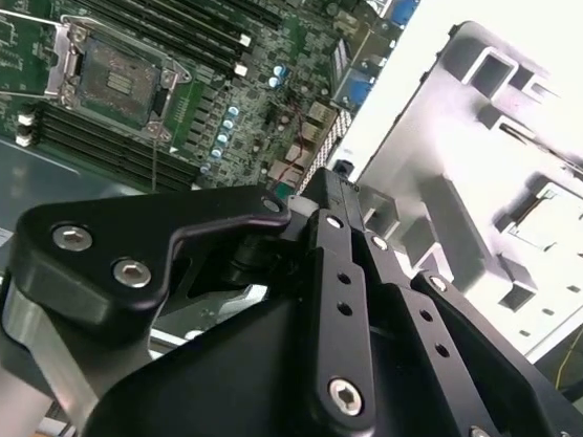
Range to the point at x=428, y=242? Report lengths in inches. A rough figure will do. 15 in
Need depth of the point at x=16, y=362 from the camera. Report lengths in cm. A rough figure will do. 8 cm
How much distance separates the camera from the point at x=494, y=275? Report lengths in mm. 263 mm
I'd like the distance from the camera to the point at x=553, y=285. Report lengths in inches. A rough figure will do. 18 in
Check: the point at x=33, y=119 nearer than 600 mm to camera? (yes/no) yes
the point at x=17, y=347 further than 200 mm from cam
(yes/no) no
